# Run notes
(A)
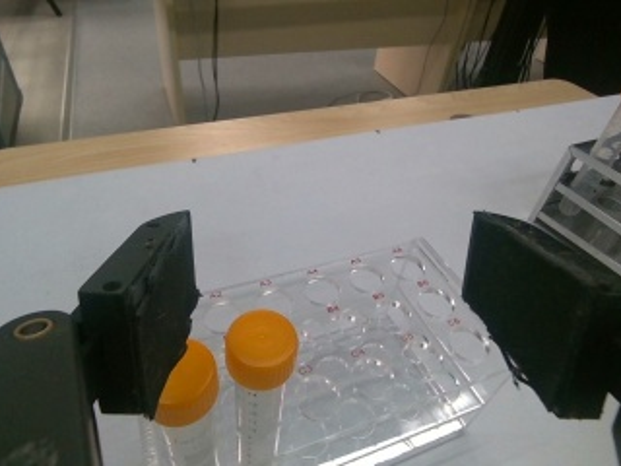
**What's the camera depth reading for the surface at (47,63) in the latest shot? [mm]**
2183

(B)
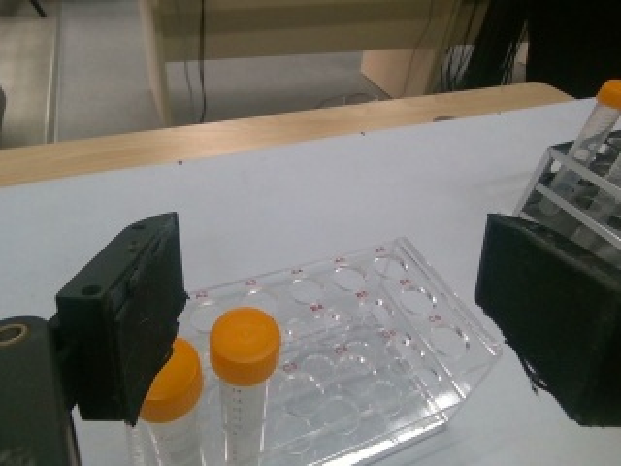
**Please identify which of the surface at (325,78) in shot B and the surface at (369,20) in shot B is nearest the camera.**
surface at (369,20) in shot B

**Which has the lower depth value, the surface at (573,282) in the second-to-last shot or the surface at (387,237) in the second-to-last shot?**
surface at (573,282) in the second-to-last shot

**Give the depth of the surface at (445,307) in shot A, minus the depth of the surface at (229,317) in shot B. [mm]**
76

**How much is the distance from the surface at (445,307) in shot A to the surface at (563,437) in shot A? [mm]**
110

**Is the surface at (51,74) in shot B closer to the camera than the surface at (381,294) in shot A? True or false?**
False.

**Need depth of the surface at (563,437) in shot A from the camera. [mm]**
233

